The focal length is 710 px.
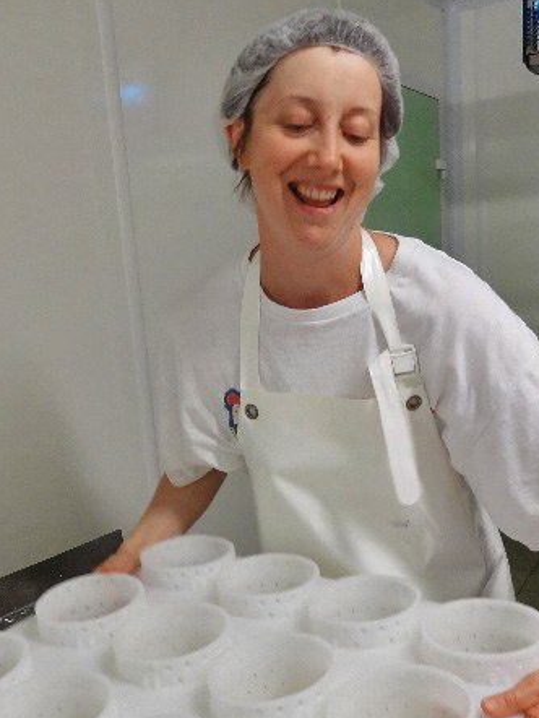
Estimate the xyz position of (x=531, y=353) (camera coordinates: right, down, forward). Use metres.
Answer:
(0.38, -0.01, 1.00)

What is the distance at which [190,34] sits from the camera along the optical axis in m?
1.98

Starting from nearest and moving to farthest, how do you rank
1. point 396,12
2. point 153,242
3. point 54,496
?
point 54,496, point 153,242, point 396,12

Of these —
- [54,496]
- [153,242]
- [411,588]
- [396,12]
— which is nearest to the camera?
[411,588]

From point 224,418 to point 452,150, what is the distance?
2.92 metres

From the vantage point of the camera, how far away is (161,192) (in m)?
1.88

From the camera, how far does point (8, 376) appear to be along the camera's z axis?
142 centimetres

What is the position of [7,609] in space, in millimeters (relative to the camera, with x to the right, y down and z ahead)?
(-490, 469, 1301)

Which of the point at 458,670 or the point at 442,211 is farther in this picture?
the point at 442,211

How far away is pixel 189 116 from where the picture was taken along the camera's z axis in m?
1.98

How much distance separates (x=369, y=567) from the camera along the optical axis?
1.13 meters

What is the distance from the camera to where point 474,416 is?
3.35 ft

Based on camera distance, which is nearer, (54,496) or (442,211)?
(54,496)

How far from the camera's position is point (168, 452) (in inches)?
50.8

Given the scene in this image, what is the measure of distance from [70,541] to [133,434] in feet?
1.04

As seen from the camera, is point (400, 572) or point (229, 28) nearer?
point (400, 572)

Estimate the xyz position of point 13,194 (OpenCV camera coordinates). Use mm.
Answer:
(-501, -320, 1453)

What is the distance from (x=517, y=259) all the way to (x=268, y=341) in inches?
110

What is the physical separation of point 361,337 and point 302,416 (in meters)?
0.16

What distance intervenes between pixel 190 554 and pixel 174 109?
124 cm

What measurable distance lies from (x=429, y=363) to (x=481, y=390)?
91 millimetres

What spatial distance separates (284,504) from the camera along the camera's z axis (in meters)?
1.20

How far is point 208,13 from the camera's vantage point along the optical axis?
2041 mm
